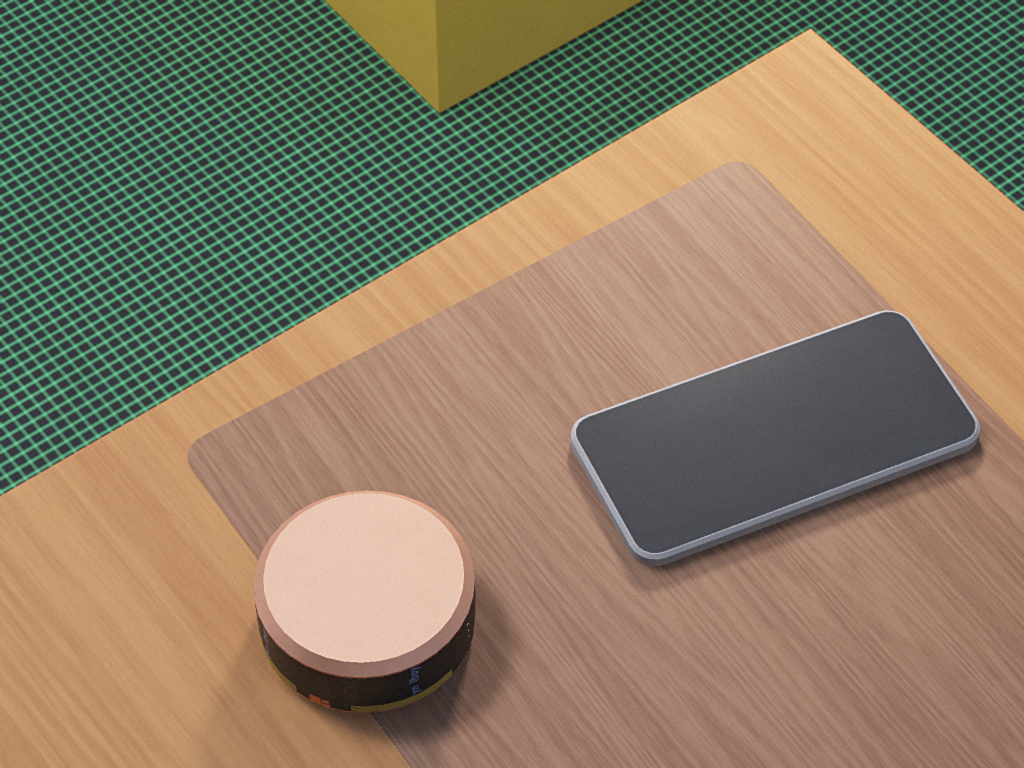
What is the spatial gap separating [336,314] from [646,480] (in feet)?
0.527

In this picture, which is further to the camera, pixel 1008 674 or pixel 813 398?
pixel 813 398

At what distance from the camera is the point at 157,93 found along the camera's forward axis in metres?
2.392

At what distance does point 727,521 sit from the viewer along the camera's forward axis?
103.4 centimetres

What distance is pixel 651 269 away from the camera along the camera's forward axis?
1.124m

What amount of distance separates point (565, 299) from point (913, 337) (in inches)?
5.90

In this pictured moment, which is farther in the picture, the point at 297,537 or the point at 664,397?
the point at 664,397

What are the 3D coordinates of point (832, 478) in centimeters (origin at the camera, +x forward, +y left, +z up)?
(104.7, -13.0, -3.8)

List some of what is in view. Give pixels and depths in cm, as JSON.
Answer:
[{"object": "can", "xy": [365, 601], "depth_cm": 98.0}]

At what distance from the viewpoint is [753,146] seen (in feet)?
3.833

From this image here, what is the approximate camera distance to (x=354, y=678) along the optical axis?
3.169 feet

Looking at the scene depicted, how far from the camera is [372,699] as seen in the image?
0.978 m

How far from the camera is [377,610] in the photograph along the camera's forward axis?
0.978 m

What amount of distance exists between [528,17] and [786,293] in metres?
1.284

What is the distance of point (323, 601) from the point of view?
980mm

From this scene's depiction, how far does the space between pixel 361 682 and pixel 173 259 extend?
1.344m

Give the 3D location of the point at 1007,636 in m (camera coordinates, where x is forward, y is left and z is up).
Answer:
(1.011, -0.195, -0.099)
